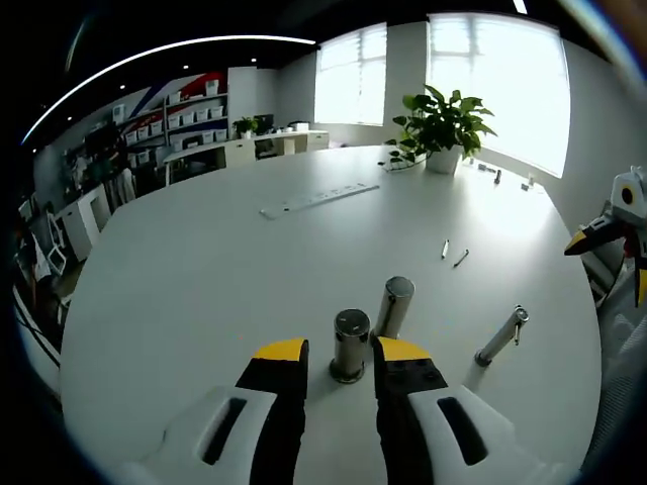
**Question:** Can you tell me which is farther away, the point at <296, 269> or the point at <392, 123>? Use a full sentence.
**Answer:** When the point at <296, 269> and the point at <392, 123> are compared by camera distance, the farther is the point at <392, 123>.

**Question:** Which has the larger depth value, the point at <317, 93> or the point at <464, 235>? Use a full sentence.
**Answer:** When the point at <317, 93> and the point at <464, 235> are compared by camera distance, the farther is the point at <317, 93>.

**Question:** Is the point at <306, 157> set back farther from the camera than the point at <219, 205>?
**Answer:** Yep.

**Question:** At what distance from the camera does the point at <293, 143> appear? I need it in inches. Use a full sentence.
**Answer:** The camera is separated from the point at <293, 143> by 127.4 inches.

